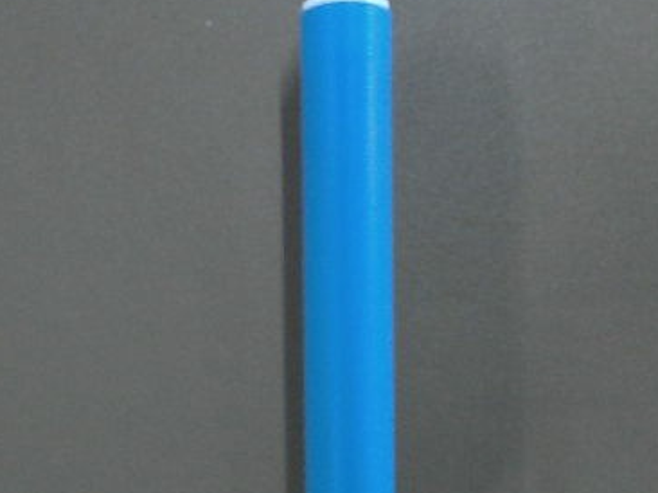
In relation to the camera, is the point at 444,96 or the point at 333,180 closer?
the point at 333,180

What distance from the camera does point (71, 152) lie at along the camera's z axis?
0.535 feet

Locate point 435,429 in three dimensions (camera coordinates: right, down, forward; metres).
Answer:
(0.021, 0.036, 0.167)

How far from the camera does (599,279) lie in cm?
16.7

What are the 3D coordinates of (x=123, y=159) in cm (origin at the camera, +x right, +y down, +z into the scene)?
(-4.1, -1.7, 16.4)

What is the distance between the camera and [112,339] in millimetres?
165

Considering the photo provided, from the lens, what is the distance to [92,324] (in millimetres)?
165

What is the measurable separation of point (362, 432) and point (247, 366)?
0.04 m

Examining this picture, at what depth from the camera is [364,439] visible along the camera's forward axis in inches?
5.42

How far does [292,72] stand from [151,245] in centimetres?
4.4

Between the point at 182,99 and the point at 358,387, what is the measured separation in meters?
0.07

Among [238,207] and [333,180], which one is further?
[238,207]

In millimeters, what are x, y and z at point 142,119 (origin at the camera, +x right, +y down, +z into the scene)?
(-37, -25, 163)

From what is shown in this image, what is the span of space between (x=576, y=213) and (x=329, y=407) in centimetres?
6.5

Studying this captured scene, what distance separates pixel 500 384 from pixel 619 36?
0.237ft

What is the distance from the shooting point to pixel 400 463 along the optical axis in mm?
167

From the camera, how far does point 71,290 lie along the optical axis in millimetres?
164

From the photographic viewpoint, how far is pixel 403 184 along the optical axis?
0.542 ft

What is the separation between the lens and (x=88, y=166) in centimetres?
16.3

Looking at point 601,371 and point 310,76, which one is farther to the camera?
point 601,371

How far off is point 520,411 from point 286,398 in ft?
0.15
